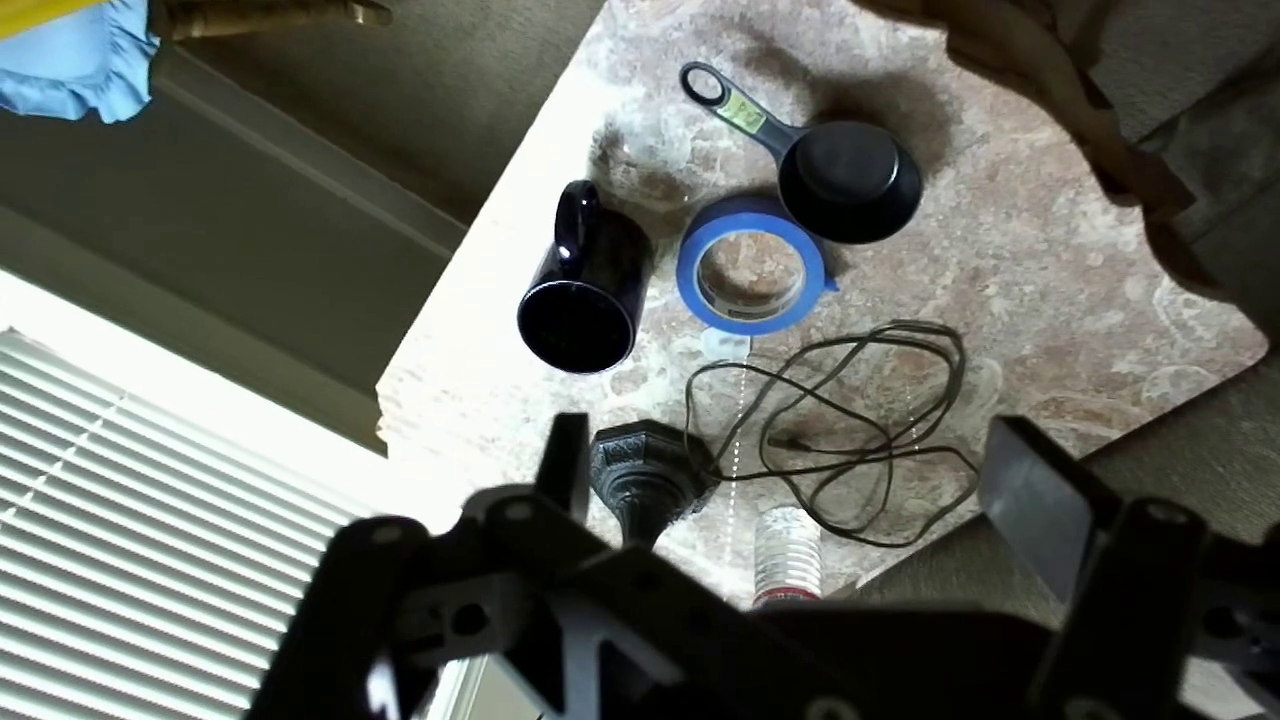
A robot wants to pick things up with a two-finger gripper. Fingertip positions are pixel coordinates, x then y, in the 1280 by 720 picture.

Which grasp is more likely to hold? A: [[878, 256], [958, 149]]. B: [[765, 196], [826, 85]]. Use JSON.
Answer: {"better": "B", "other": "slips"}

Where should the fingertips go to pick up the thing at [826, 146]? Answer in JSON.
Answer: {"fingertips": [[780, 208], [839, 99]]}

